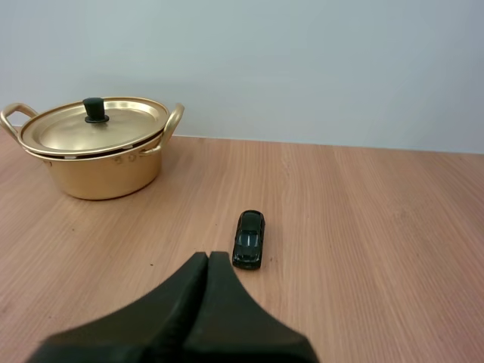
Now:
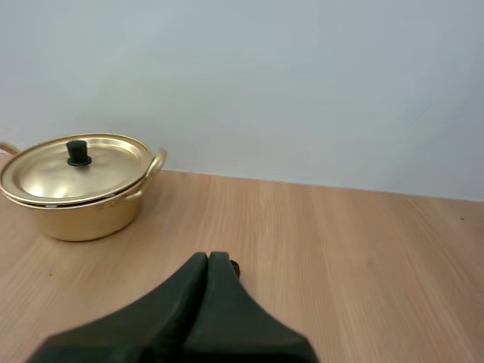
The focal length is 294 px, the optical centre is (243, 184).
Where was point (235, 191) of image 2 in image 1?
[255, 153]
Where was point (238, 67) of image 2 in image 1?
[254, 20]
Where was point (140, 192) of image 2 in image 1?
[158, 147]
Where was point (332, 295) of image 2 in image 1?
[364, 244]
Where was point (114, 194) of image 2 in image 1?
[132, 146]
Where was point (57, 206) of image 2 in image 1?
[76, 157]
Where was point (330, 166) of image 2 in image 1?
[353, 126]
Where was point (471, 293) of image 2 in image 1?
out of view
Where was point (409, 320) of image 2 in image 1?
[451, 267]
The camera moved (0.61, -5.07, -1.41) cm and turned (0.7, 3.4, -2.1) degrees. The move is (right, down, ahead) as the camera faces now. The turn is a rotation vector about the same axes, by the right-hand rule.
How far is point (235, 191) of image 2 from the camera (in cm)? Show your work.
Match in image 1: (255, 153)
Lens distortion: small
Corrected for the turn = (255, 153) rotated by (-0.7, -3.4, 2.1) degrees = (239, 157)
Shift in y = 157 − 191 = -34 px
Pixels from centre = 157 − 184 = -27 px
Depth = (focal length × move down − pixels from centre × move ahead) / shift = (294 × (-5.07) − (-27) × (-1.41)) / (-34) = (-1490.58 − 38.07) / (-34) = -1528.65 / (-34) = 45.0 cm
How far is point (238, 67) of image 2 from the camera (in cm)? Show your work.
Match in image 1: (254, 20)
Lens distortion: small
Corrected for the turn = (254, 20) rotated by (-0.7, -3.4, 2.1) degrees = (242, 25)
Shift in y = 25 − 67 = -42 px
Pixels from centre = 25 − 184 = -159 px
Depth = (focal length × move down − pixels from centre × move ahead) / shift = (294 × (-5.07) − (-159) × (-1.41)) / (-42) = (-1490.58 − 224.19) / (-42) = -1714.77 / (-42) = 40.8 cm
